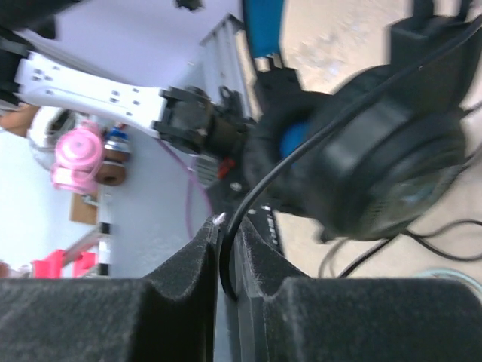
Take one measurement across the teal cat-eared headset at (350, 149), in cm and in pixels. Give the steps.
Physical size ~ 14.7 cm
Opposite edges: (248, 140), (469, 161)
Size in the image = sqrt((469 - 248)**2 + (161 - 140)**2) = 222 px
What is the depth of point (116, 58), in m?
0.729
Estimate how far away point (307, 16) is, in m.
0.515
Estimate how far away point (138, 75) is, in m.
0.780
